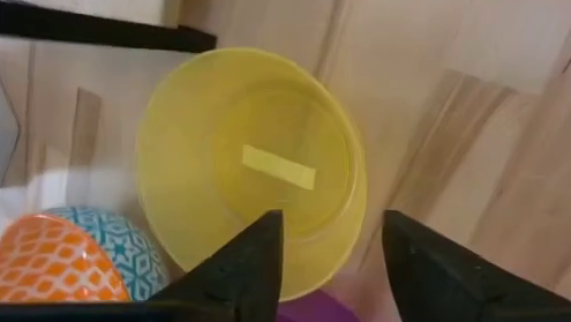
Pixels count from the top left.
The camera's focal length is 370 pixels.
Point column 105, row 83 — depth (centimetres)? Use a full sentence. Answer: The range from the camera to point column 105, row 83 is 25.5 cm.
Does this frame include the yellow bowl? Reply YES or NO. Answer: YES.
